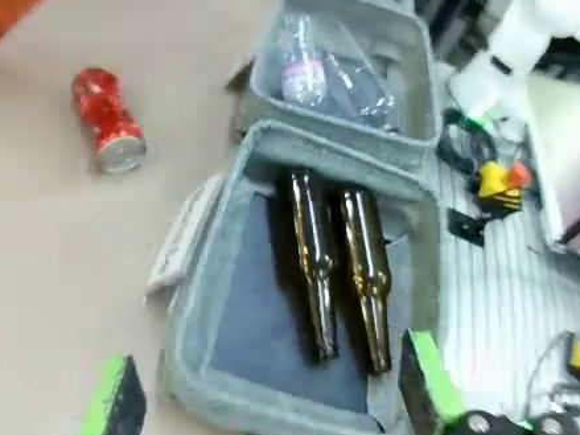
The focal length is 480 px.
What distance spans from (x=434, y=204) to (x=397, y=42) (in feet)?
1.082

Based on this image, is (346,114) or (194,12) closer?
(346,114)

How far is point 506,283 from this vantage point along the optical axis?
78.2 cm

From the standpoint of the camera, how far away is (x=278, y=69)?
579 mm

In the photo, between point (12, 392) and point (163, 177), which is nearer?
point (12, 392)

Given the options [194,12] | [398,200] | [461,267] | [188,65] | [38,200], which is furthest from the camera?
[461,267]

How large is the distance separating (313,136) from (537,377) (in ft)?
1.802

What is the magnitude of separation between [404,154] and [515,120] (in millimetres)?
651

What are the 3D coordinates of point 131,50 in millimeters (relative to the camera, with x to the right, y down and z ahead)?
(-205, -221, 581)

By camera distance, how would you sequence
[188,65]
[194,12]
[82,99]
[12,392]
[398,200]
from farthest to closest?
[194,12] → [188,65] → [398,200] → [82,99] → [12,392]

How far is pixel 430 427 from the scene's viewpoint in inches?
4.24

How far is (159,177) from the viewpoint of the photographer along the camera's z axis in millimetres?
489

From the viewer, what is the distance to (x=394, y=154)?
1.702 feet

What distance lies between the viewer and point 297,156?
49.7 cm

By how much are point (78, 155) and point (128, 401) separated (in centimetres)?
40.8

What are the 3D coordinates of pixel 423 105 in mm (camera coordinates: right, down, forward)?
(172, -143, 588)

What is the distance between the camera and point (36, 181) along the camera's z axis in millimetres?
433

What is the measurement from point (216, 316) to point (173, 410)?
0.094m

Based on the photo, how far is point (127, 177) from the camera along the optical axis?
18.67 inches

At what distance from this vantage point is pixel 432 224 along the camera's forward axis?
0.499 metres

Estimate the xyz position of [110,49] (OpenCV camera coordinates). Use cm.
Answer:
(-23.2, -22.2, 57.1)

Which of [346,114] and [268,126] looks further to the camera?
[346,114]

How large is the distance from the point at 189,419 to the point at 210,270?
0.460ft
